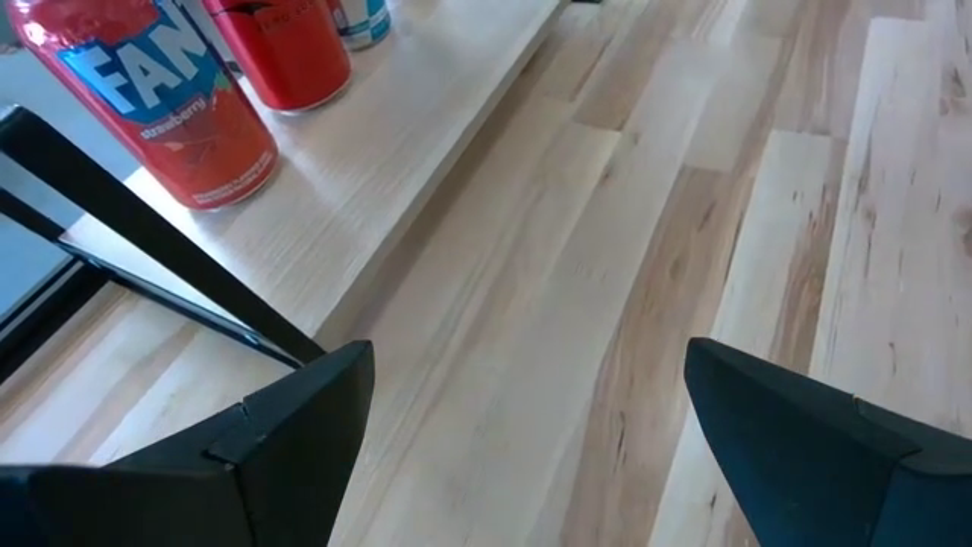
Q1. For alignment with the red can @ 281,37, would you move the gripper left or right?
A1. The red can @ 281,37? left.

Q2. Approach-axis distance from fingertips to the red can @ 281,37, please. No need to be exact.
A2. About 9 in along the axis.

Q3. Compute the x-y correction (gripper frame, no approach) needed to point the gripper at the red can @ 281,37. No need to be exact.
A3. Move 5 in left and 4 in up.

